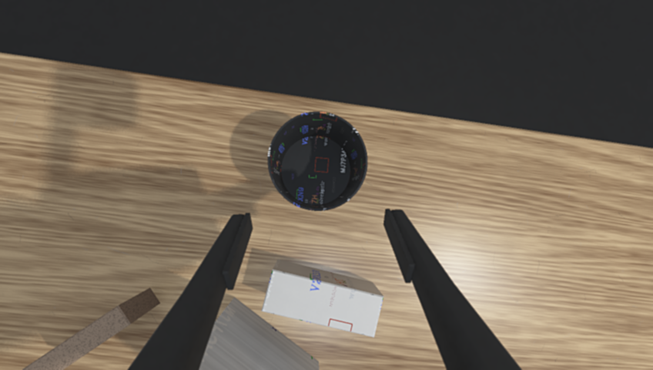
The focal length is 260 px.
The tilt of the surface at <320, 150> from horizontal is 0 degrees.
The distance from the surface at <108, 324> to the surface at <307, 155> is 17 cm.
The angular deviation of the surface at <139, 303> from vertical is 0 degrees.
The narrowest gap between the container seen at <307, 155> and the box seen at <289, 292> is 5 cm.
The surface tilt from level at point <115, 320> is 0 degrees.
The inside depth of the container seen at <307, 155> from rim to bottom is 5 cm.
